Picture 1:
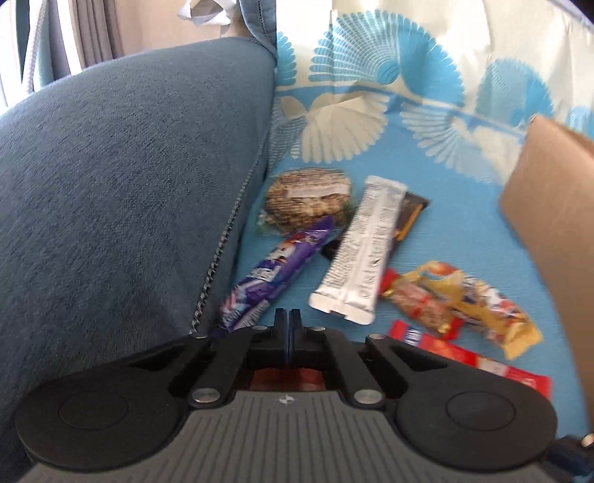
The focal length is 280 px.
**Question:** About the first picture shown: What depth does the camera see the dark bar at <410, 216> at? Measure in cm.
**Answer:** 22.7 cm

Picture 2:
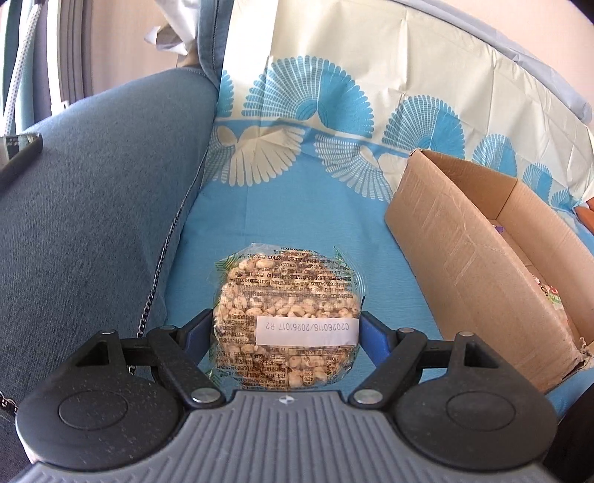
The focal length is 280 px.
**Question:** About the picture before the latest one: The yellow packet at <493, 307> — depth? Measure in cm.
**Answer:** 13.8 cm

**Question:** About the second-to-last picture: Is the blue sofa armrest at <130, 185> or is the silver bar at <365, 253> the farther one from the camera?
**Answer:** the silver bar

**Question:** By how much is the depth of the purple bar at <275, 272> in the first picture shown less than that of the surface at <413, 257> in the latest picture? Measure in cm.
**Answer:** 16.8 cm

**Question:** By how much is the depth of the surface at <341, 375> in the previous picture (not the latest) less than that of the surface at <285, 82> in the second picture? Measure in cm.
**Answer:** 37.9 cm

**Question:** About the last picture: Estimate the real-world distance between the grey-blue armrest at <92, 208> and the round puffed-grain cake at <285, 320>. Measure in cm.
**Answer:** 13.0 cm

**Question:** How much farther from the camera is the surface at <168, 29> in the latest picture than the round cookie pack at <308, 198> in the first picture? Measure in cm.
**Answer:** 19.9 cm

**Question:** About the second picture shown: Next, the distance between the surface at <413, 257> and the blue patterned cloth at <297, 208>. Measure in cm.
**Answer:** 17.6 cm

